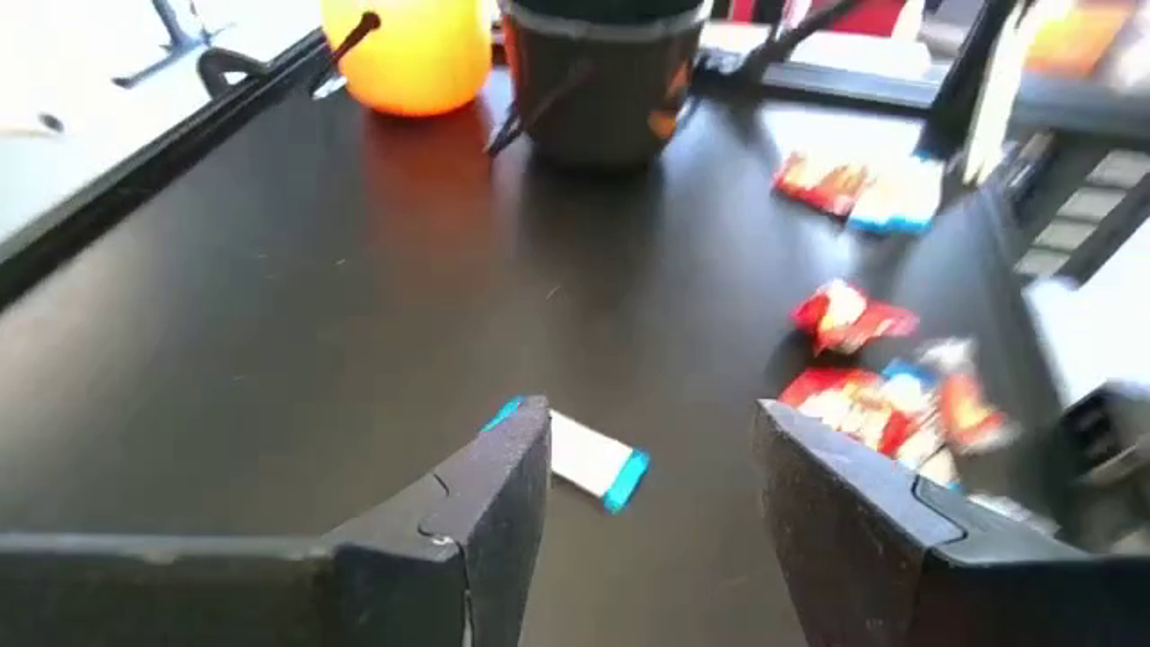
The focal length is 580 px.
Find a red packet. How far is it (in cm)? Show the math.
Position in the image: (845, 320)
Opposite edges: (844, 283), (863, 344)
Size in pixels = sqrt((863 - 844)^2 + (344 - 283)^2) = 64 px
Real size: about 4.2 cm
Depth = focal length * real size / size in pixels = 580 * 4.2 / 64 = 38.1 cm
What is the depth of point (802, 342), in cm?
40.1
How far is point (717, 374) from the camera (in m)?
0.38
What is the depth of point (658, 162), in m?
0.55
